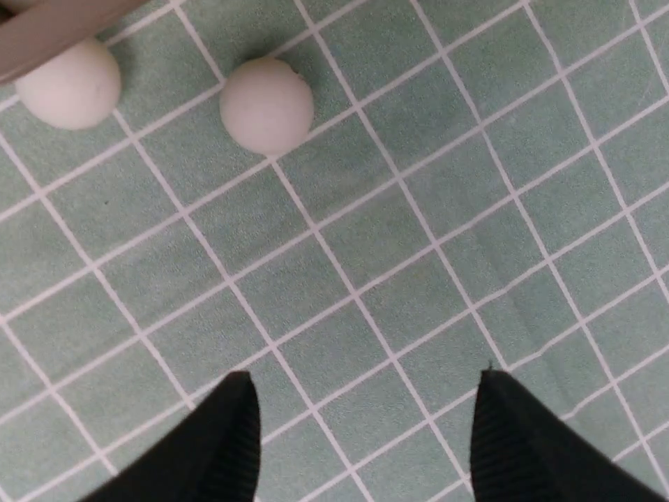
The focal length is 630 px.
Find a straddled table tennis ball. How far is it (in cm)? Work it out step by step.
Pixel: (266, 105)
Edge pixels: (232, 72), (301, 142)
Span in the image = sqrt((301 - 232)^2 + (142 - 72)^2) = 98 px
Physical span ≈ 4.0 cm
Depth = focal length * physical span / span in the image = 630 * 4.0 / 98 = 25.7 cm
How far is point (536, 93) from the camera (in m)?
0.312
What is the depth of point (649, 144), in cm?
32.6
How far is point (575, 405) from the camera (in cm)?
34.0
